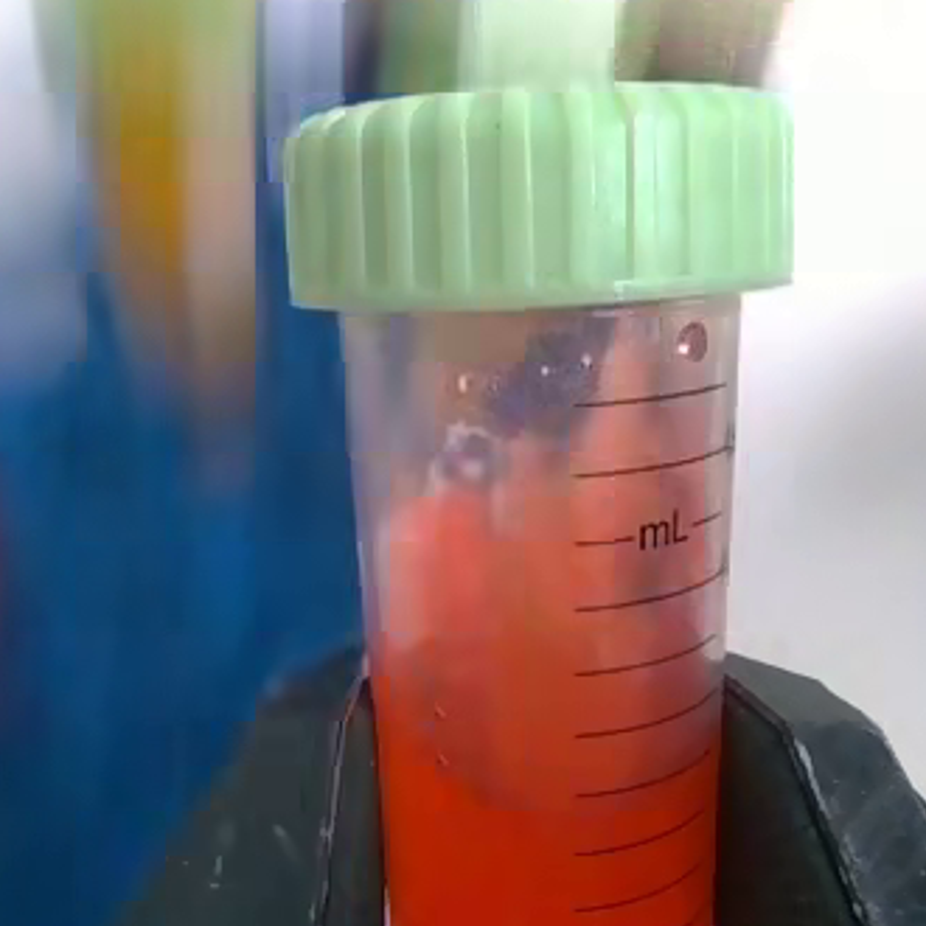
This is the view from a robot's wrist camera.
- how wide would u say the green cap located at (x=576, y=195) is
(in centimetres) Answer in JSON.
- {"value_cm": 1.2}
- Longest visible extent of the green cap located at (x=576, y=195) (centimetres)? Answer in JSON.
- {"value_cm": 3.4}
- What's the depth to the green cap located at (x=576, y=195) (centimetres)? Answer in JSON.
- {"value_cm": 6.4}
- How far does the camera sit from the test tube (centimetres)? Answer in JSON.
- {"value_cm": 6.5}
